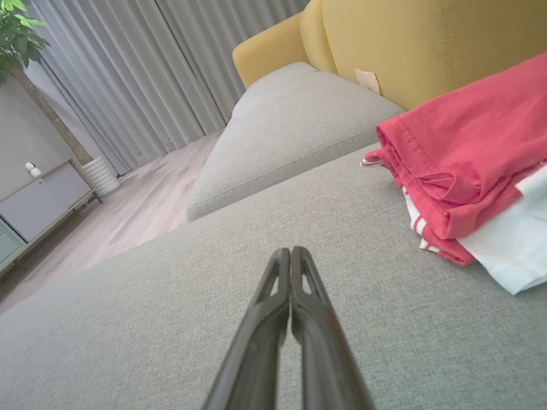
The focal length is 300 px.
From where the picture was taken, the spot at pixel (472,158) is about 0.19m away.
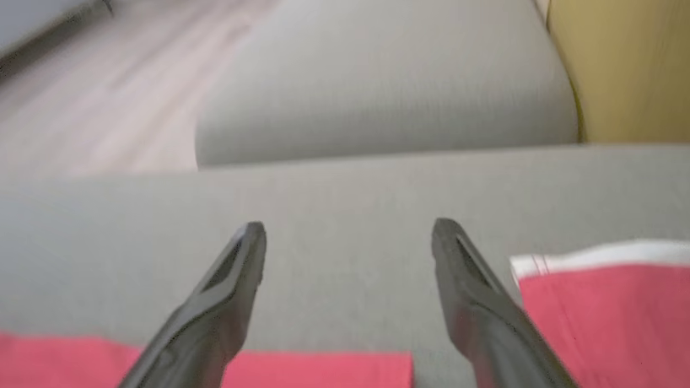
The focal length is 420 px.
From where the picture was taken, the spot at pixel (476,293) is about 0.08m away.
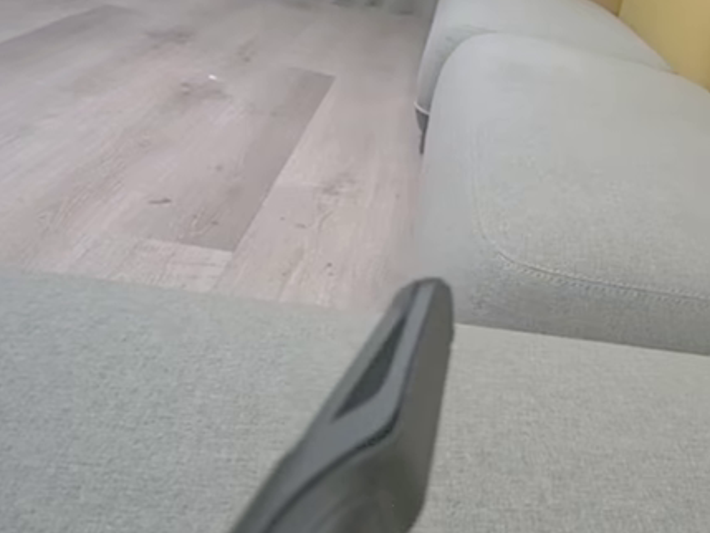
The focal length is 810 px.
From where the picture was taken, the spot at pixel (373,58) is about 2.75m away.
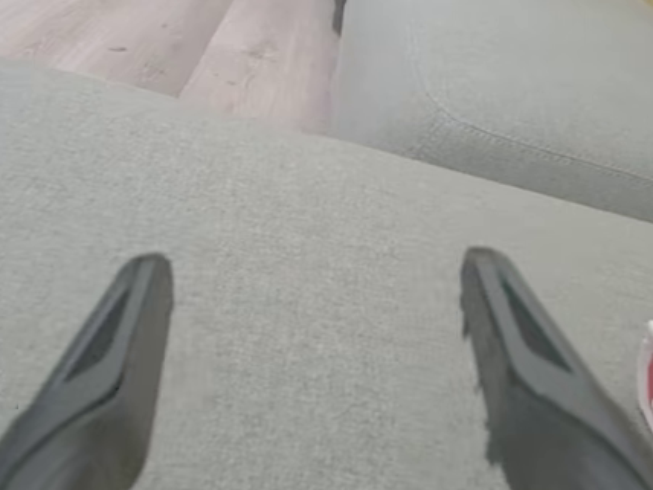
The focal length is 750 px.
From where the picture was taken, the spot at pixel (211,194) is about 0.36m away.
